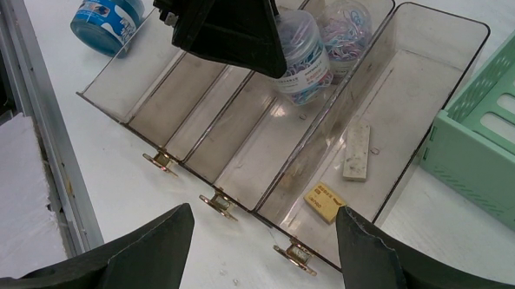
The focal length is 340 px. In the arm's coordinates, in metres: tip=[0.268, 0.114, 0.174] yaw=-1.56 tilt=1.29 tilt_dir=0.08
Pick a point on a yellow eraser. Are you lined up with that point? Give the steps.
Yellow eraser: at (325, 201)
Going straight down, the gripper lands at: (306, 259)
Offset right in the image ≈ 0.015 m
Offset up in the image ≈ 0.052 m
Image right, in the arm's axes = (cos(yaw), sin(yaw)) = (cos(-1.56), sin(-1.56)) = (0.011, -1.000)
Image up, in the arm's axes = (-sin(yaw), cos(yaw)) = (1.000, 0.011)
Move = offset right × image right + offset up × image up = 0.015 × (0.011, -1.000) + 0.052 × (1.000, 0.011) = (0.052, -0.014) m
Goal = tip + move = (0.268, 0.114) + (0.052, -0.014) = (0.320, 0.100) m
Distance to move = √(0.052² + (-0.014)²) = 0.054 m
Lined up (within 0.02 m)? 0.054 ≥ 0.02, so no
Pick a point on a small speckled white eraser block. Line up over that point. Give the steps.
Small speckled white eraser block: at (356, 162)
Going straight down, the gripper lands at: (306, 259)
Offset right in the image ≈ 0.043 m
Offset up in the image ≈ 0.087 m
Image right, in the arm's axes = (cos(yaw), sin(yaw)) = (cos(-1.56), sin(-1.56)) = (0.011, -1.000)
Image up, in the arm's axes = (-sin(yaw), cos(yaw)) = (1.000, 0.011)
Move = offset right × image right + offset up × image up = 0.043 × (0.011, -1.000) + 0.087 × (1.000, 0.011) = (0.087, -0.042) m
Goal = tip + move = (0.268, 0.114) + (0.087, -0.042) = (0.355, 0.072) m
Distance to move = √(0.087² + (-0.042)²) = 0.097 m
Lined up before moving (within 0.02 m)? 0.097 ≥ 0.02, so no
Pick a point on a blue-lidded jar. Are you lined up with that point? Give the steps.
Blue-lidded jar: at (108, 16)
Going straight down, the gripper lands at: (306, 259)
Offset right in the image ≈ -0.227 m
Offset up in the image ≈ 0.284 m
Image right, in the arm's axes = (cos(yaw), sin(yaw)) = (cos(-1.56), sin(-1.56)) = (0.011, -1.000)
Image up, in the arm's axes = (-sin(yaw), cos(yaw)) = (1.000, 0.011)
Move = offset right × image right + offset up × image up = -0.227 × (0.011, -1.000) + 0.284 × (1.000, 0.011) = (0.282, 0.230) m
Goal = tip + move = (0.268, 0.114) + (0.282, 0.230) = (0.550, 0.344) m
Distance to move = √(0.282² + 0.230²) = 0.364 m
Lined up (within 0.02 m)? 0.364 ≥ 0.02, so no
